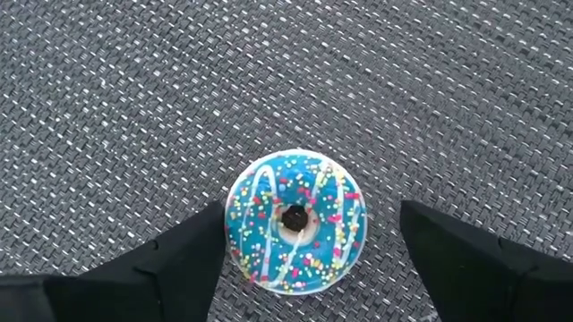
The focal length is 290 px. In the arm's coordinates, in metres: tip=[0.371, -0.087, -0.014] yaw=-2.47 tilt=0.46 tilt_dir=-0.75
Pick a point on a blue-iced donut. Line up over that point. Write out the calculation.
Blue-iced donut: at (295, 254)
Spot straight below the gripper: (318, 212)
Gap right in the picture ≈ -0.007 m
Gap up in the picture ≈ -0.012 m
Picture right, in the arm's axes = (cos(yaw), sin(yaw)) = (cos(-2.47), sin(-2.47)) = (-0.783, -0.622)
Picture up, in the arm's axes = (-sin(yaw), cos(yaw)) = (0.622, -0.783)
Move = gap right × picture right + gap up × picture up = -0.007 × (-0.783, -0.622) + (-0.012) × (0.622, -0.783) = (-0.002, 0.014) m
Target = tip + move = (0.371, -0.087) + (-0.002, 0.014) = (0.369, -0.073) m
Length of the move = √((-0.002)² + 0.014²) = 0.014 m
Lined up already (within 0.02 m)? 0.014 < 0.02, so yes
